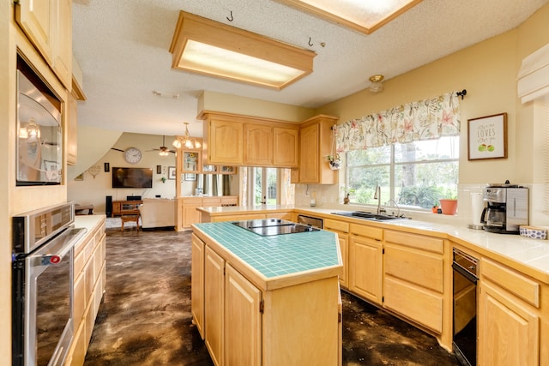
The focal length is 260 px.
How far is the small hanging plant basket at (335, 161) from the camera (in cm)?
379.5
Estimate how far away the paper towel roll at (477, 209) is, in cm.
214.8
